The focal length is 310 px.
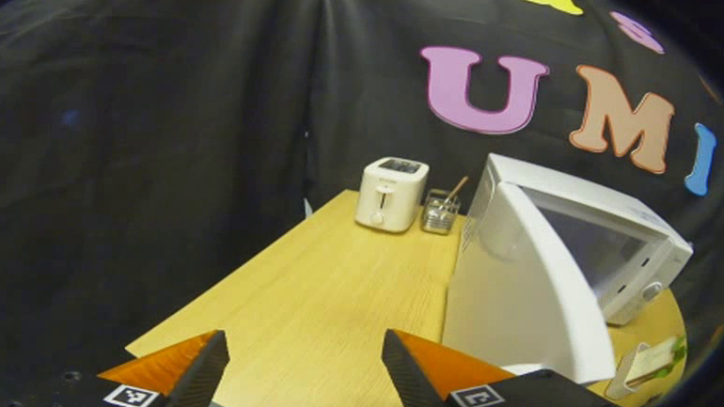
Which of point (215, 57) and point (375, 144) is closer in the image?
point (215, 57)

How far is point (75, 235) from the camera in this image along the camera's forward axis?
0.33 m

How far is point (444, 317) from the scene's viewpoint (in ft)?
1.39

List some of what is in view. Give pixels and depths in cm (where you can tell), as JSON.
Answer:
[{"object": "white toaster", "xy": [390, 194], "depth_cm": 62.4}, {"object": "wire utensil holder", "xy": [439, 211]}, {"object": "sandwich tray", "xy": [652, 358]}]

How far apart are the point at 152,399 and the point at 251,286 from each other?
39.7 centimetres

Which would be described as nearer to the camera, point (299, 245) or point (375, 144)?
point (299, 245)

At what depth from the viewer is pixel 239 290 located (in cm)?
40.6

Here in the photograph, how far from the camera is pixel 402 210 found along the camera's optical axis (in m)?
0.64

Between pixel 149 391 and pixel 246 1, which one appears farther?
pixel 246 1

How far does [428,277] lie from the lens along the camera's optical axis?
1.723 ft

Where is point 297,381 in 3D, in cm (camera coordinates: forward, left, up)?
(27.5, 6.4, -22.5)

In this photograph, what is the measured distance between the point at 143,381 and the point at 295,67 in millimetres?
803

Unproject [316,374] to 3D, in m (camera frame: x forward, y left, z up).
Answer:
(0.290, 0.044, -0.222)

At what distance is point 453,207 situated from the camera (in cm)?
72.4

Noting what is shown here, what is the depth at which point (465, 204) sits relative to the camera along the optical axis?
0.80 meters

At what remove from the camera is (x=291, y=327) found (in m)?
0.36

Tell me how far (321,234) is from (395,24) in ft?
2.14

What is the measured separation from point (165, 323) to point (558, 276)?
438 millimetres
